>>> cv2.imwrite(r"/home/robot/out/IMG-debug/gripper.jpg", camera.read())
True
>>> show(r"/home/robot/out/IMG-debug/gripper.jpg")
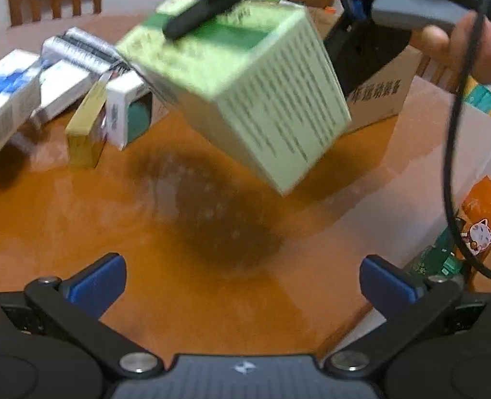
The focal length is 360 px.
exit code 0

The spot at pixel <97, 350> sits 0.07 meters from the camera.
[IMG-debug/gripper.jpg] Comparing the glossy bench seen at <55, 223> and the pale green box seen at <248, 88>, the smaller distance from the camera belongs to the pale green box.
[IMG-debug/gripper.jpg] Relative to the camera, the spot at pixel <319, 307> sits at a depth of 0.24 meters.
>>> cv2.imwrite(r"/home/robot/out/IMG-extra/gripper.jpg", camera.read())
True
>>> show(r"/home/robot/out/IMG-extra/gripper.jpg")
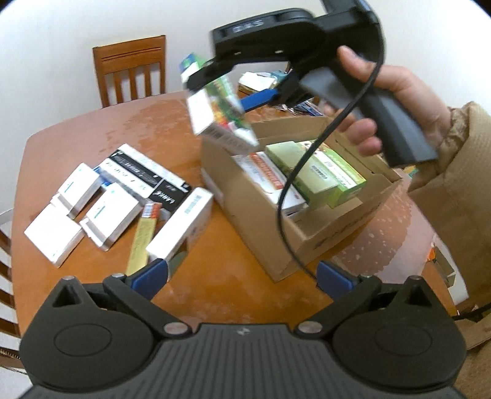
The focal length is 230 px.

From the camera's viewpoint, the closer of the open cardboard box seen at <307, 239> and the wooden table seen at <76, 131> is the open cardboard box.
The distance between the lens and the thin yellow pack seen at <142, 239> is 0.26 meters.
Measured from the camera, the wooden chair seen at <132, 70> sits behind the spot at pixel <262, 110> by 0.26 meters.
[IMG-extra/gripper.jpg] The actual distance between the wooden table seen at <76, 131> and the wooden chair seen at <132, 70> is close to 0.68 meters.
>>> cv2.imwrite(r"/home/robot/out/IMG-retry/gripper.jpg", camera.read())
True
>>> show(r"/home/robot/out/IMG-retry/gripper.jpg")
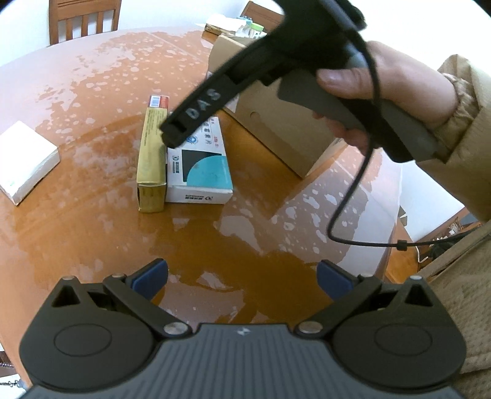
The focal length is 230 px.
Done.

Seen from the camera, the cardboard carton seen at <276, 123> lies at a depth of 0.27 meters.
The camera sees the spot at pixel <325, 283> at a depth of 0.12 meters.
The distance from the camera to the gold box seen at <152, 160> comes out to 0.18 meters.
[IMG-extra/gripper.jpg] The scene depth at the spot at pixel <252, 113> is 0.61 meters.
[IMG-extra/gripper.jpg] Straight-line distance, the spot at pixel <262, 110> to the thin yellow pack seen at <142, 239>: 0.54 meters.
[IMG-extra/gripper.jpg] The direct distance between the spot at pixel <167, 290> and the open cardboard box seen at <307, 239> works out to 0.18 meters.
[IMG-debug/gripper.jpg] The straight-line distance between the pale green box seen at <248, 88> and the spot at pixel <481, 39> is 0.10 meters.
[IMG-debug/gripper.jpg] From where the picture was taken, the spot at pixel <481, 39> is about 0.11 meters away.
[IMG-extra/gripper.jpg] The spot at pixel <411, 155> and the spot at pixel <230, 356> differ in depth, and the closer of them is the spot at pixel <230, 356>.
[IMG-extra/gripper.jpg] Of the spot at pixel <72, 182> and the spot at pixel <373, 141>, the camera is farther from the spot at pixel <72, 182>.
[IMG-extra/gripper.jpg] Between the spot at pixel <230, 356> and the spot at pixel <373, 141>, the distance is 0.15 meters.
